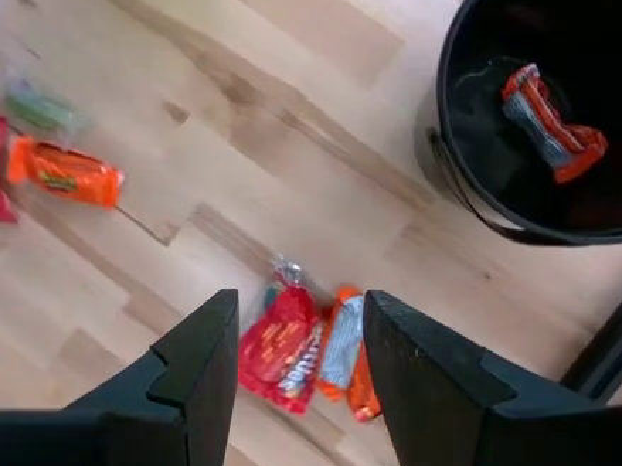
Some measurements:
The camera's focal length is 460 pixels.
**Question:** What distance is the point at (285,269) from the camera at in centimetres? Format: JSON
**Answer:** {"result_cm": 32.9}

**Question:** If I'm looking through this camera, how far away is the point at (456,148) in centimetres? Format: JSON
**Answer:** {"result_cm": 21.7}

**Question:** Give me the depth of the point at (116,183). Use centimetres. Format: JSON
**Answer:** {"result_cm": 31.9}

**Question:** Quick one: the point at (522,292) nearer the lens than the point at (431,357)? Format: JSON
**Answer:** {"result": false}

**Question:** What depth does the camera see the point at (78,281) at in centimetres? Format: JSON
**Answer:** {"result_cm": 32.6}

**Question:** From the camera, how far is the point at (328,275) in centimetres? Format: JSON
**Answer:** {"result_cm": 33.1}

